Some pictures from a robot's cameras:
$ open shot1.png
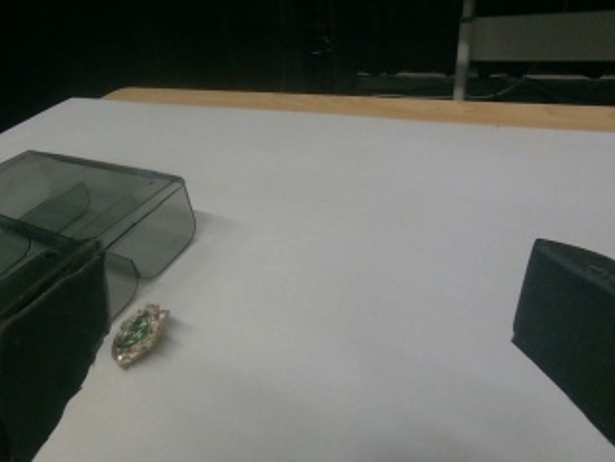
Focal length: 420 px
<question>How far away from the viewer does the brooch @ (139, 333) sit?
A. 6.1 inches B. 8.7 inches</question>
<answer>B</answer>
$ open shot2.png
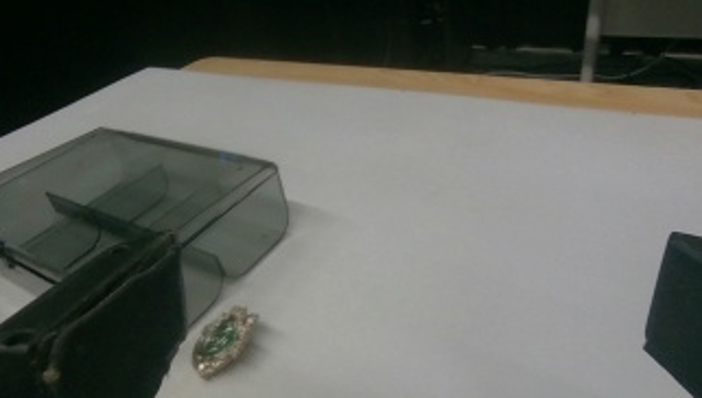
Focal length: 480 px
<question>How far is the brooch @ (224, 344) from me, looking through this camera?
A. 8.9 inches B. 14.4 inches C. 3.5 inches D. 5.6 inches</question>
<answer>A</answer>
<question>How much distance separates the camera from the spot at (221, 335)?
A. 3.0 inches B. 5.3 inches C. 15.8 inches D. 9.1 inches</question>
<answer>D</answer>
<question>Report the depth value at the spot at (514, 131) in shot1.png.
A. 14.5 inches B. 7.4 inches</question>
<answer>A</answer>
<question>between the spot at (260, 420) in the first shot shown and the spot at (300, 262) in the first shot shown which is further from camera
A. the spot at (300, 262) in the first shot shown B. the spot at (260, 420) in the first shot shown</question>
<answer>A</answer>
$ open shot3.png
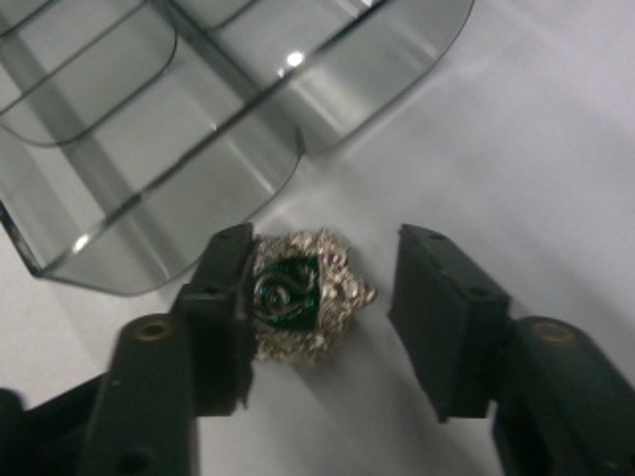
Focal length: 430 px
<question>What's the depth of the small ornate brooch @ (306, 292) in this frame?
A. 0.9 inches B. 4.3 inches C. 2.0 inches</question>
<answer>B</answer>
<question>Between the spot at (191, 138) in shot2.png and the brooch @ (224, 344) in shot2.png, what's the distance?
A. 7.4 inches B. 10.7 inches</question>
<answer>B</answer>
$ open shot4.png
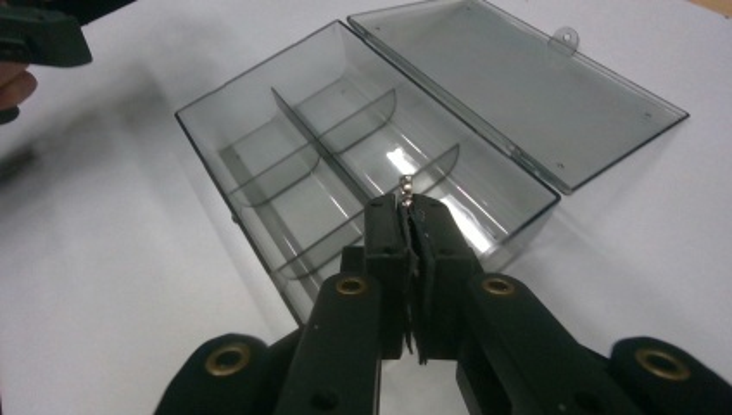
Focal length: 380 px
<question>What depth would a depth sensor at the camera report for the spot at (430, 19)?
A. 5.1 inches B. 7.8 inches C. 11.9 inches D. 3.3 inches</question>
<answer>C</answer>
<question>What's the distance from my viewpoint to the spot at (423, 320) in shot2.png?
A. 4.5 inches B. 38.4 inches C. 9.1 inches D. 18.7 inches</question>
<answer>C</answer>
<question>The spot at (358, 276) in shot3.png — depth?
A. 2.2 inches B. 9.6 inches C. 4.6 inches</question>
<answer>C</answer>
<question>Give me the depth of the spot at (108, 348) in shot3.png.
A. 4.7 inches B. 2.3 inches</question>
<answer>A</answer>
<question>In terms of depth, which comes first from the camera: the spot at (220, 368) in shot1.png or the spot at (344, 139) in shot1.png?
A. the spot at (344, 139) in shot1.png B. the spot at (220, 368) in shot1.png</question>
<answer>B</answer>
